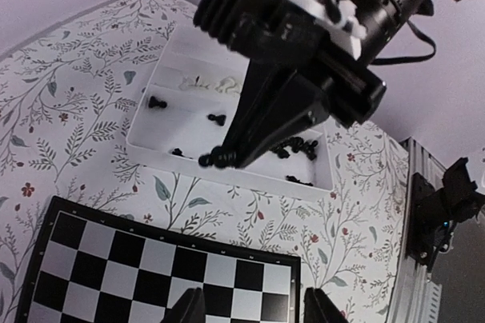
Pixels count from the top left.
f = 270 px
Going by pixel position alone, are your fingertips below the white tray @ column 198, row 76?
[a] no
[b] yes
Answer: b
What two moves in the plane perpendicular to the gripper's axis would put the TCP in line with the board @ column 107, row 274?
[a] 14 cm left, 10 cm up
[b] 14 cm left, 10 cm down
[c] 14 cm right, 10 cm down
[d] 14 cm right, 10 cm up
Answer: b
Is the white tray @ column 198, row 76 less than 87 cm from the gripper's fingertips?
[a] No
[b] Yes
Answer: b
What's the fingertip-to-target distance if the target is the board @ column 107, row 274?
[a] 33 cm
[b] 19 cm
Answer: b
